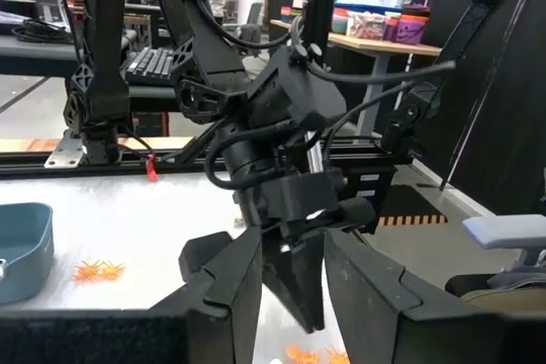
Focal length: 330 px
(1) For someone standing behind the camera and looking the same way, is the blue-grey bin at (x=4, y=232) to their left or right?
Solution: left
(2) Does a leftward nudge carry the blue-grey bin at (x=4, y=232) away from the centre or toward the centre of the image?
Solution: away from the centre
